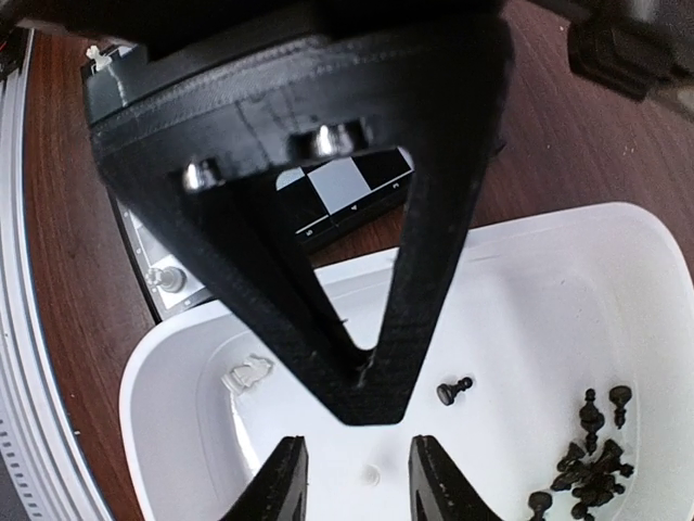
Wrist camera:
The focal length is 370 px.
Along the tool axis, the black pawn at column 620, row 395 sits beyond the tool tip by 10 cm.
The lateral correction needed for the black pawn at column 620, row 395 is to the right.
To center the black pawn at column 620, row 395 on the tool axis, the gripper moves 20 cm to the right and 10 cm down.
